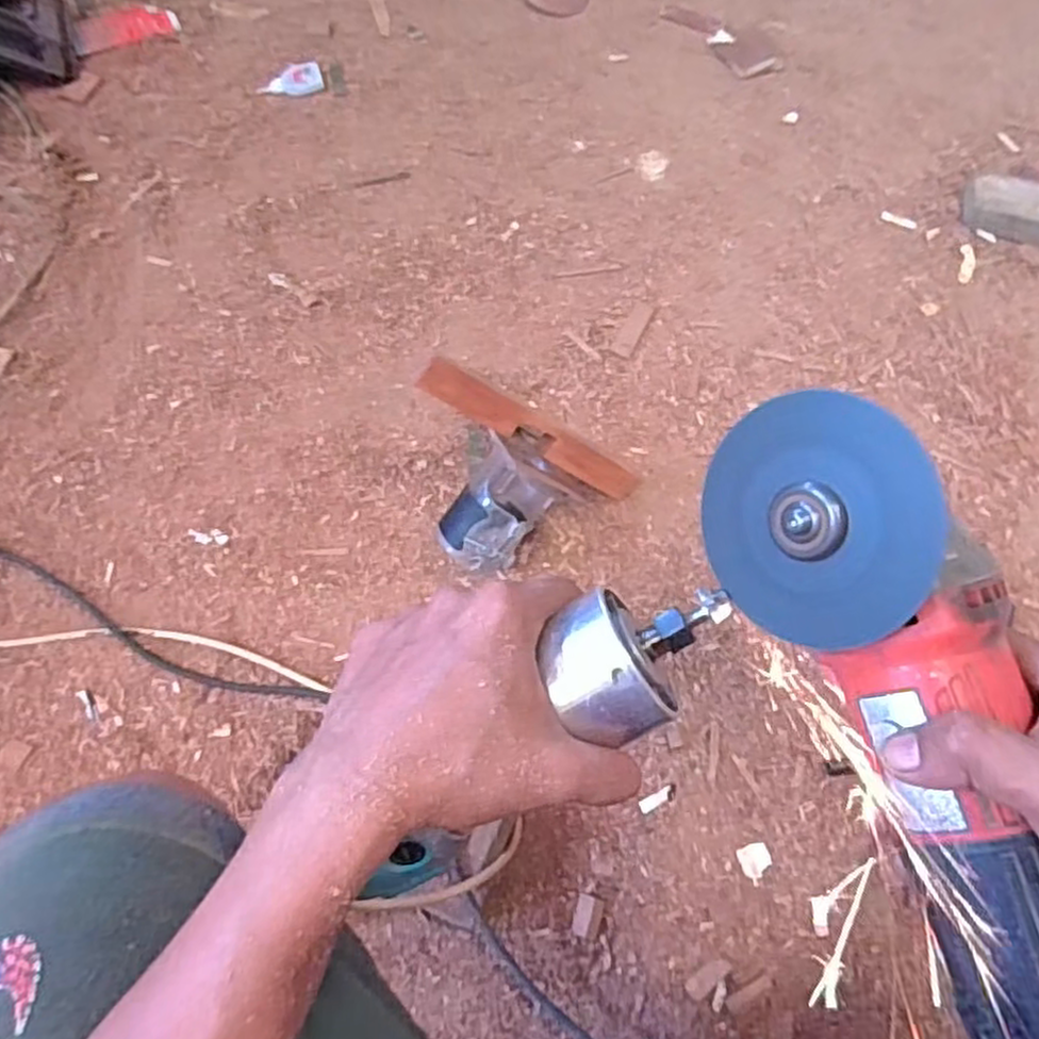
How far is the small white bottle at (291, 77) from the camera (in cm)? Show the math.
Edges: (257, 91), (324, 81)
Real span ≈ 8.7 cm
Span in the image = √((324 − 257)² + (91 − 81)²) = 68 px
Focal length ≈ 770 px
Depth = focal length × real span ÷ span in the image = 770 × 8.7 ÷ 68 = 98.5 cm
